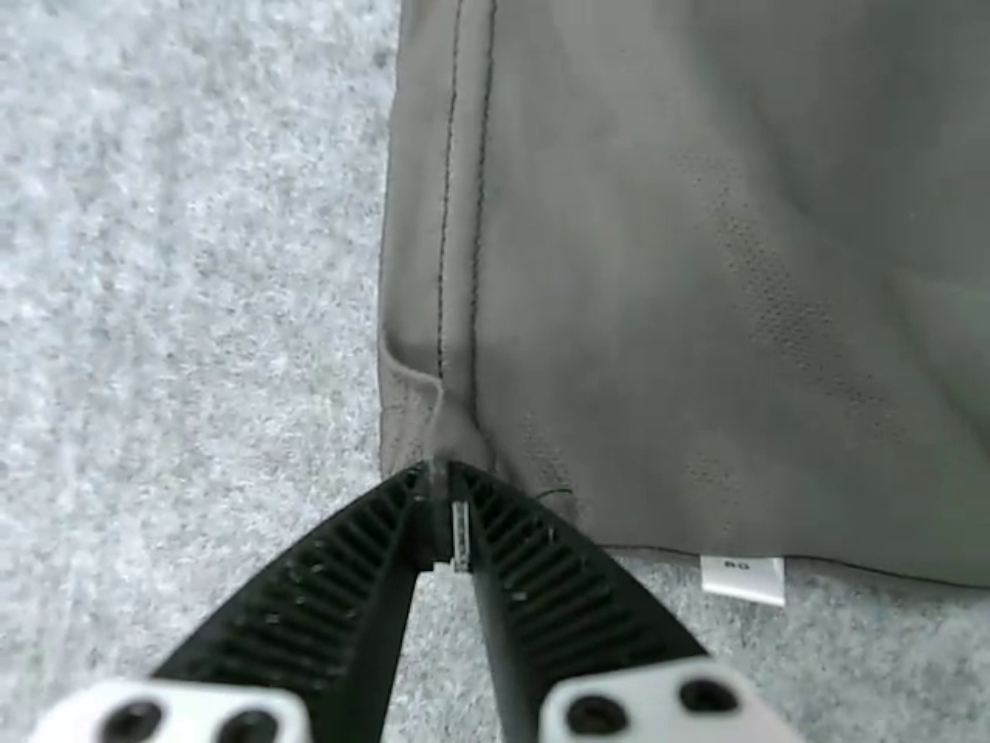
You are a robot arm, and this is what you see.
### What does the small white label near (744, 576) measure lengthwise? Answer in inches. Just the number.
0.7

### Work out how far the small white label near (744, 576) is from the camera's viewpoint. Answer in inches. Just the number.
5.7

